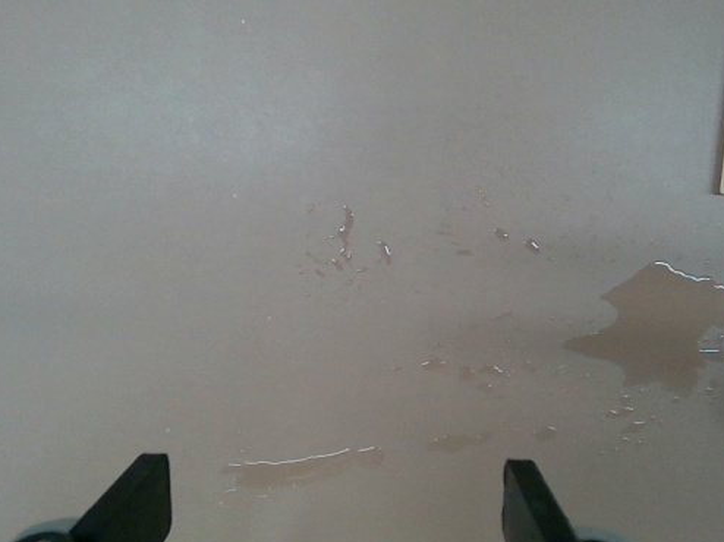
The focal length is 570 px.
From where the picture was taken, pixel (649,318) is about 23.7 inches away.
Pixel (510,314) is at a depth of 24.1 inches.
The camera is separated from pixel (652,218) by 23.0 inches.
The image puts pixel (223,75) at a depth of 23.1 inches.
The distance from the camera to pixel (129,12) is 22.9 inches.
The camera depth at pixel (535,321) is 24.0 inches.
